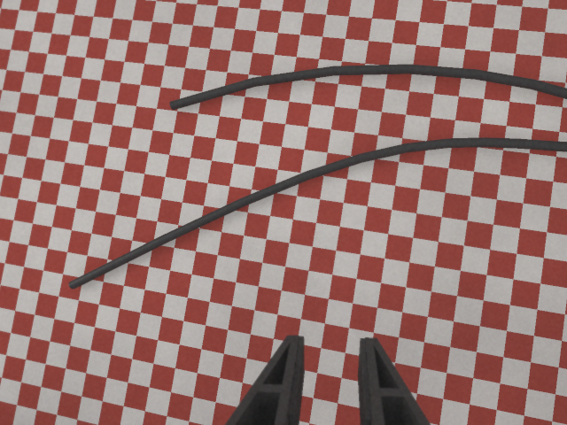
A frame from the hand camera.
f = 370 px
Question: how much distance between gripper fingers and pixel (201, 269)
a. 5.2 inches b. 3.5 inches
Answer: b. 3.5 inches

Question: Relative to my gripper, is pixel (158, 362) on the left or the right?
a. left b. right
Answer: a. left

Question: Robot self-check: advance 4 inches in gripper direction; still short of pixel (158, 362)?
a. Yes b. No
Answer: b. No

Question: Going 8.6 inches along the direction the fingers point: short of pixel (84, 112) still?
a. Yes b. No
Answer: b. No

Question: Compute the x-y correction (tool frame, no approach) needed to point the gripper at pixel (84, 112).
a. 5.3 inches left and 2.5 inches down b. 5.3 inches right and 2.5 inches down c. 5.3 inches right and 2.5 inches up d. 5.3 inches left and 2.5 inches up
Answer: d. 5.3 inches left and 2.5 inches up

Question: vertical gripper-frame offset to pixel (158, 362)?
a. 1.8 inches down b. 1.8 inches up
Answer: a. 1.8 inches down

